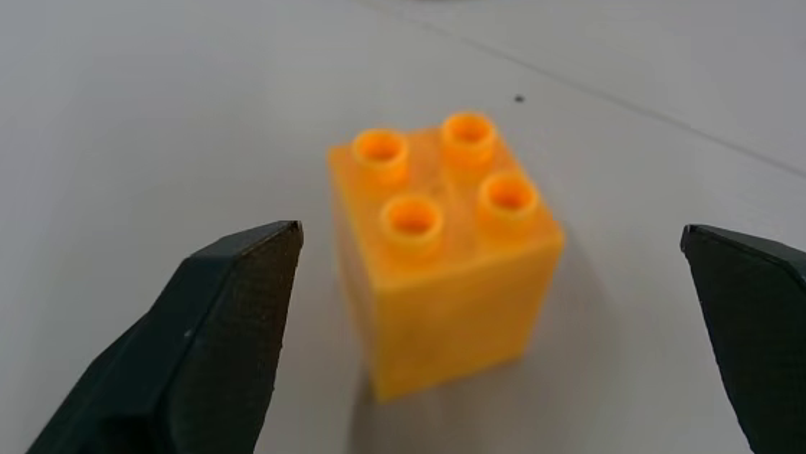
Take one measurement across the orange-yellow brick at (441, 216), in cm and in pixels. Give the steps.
Real size ≈ 5.1 cm
Edges: (418, 130), (482, 369)
Size in pixels = √((482 − 418)² + (369 − 130)²) = 247 px
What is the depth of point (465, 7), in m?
0.235
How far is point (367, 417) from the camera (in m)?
0.112
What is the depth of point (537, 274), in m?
0.102
